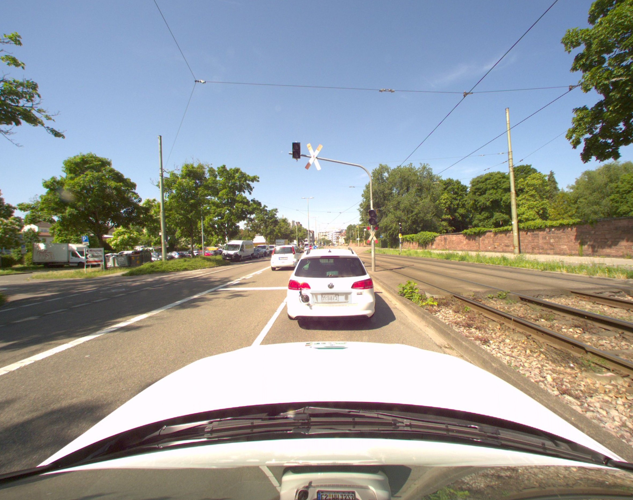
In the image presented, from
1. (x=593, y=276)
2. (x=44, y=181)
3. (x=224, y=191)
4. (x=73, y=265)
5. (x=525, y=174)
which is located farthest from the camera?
(x=525, y=174)

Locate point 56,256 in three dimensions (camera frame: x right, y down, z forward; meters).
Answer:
(-32.83, 0.72, 33.97)

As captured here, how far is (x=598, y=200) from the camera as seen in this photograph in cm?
5631

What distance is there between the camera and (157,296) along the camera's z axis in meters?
8.57

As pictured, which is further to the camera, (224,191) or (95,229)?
(224,191)

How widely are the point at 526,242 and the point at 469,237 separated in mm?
7719

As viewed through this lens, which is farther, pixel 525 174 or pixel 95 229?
pixel 525 174

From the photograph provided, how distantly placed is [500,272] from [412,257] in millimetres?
12535

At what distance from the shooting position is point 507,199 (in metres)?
70.5

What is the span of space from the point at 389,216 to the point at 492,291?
46.2 metres

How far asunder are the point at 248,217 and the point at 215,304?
1350 inches

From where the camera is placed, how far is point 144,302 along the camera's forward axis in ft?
25.0

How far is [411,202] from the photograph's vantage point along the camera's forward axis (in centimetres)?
4829

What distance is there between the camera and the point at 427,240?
36559 mm

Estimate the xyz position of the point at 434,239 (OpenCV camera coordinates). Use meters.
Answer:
(16.02, -1.46, 34.79)

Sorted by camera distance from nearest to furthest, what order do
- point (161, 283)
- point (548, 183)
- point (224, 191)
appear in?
point (161, 283) < point (224, 191) < point (548, 183)

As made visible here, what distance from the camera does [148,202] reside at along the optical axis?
57391 mm

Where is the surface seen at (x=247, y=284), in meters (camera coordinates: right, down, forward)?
(-2.73, 1.34, 10.50)

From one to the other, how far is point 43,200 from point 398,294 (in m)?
25.7

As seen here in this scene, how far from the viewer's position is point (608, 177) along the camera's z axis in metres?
56.6

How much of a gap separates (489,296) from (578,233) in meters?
13.3

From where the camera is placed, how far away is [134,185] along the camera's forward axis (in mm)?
25445
